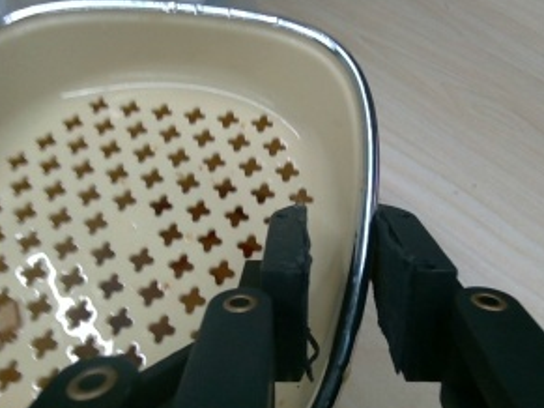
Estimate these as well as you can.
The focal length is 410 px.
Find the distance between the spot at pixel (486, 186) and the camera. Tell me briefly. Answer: Maybe 239 millimeters.
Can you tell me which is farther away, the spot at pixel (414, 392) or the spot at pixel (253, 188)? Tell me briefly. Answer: The spot at pixel (414, 392) is deeper.
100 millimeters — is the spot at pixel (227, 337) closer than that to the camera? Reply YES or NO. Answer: YES.
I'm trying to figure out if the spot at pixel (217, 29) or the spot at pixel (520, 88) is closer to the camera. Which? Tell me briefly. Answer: Closer: the spot at pixel (217, 29)
